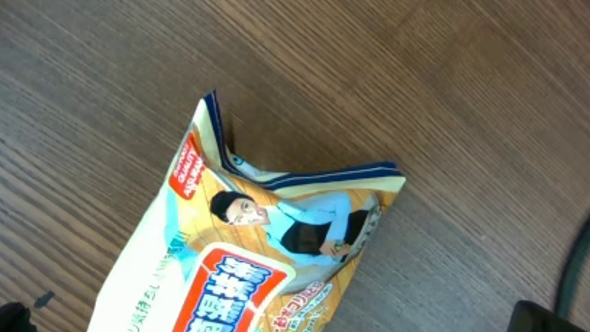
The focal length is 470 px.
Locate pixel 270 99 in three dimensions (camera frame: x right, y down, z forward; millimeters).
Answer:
(-14, -37, 264)

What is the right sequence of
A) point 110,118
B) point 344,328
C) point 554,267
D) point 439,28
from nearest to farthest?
1. point 110,118
2. point 439,28
3. point 344,328
4. point 554,267

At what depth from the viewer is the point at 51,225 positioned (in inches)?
10.00

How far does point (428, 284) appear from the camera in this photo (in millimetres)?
312

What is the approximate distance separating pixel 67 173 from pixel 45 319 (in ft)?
0.29

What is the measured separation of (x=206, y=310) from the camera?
25.2cm

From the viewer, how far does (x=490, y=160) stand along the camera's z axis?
0.30m

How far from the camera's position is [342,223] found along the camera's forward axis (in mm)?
237

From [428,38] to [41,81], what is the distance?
21.5cm

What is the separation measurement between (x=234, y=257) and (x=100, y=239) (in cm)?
8.4

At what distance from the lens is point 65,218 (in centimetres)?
25.5

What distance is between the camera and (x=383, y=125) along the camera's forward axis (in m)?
0.28

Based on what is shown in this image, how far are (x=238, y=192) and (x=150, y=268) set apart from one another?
6.7 cm

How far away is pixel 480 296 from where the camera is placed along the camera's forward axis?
32.2 centimetres

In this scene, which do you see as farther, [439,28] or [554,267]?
[554,267]

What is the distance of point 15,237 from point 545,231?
32.9cm

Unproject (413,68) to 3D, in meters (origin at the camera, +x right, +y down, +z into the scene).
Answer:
(0.069, -0.057, 0.278)

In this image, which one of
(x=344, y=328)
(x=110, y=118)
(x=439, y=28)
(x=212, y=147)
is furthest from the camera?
(x=344, y=328)

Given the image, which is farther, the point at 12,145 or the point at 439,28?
the point at 439,28

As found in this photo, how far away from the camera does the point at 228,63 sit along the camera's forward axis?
255mm

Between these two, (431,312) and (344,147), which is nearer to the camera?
(344,147)

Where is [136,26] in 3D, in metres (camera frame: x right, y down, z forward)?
(-0.083, -0.073, 0.242)
